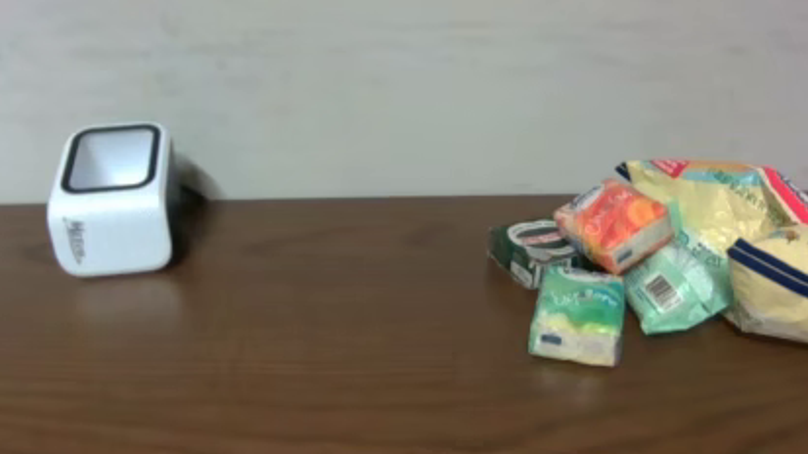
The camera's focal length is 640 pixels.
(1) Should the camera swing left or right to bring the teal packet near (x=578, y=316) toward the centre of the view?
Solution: Right
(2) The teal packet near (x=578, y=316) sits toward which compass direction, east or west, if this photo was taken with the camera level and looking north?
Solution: East
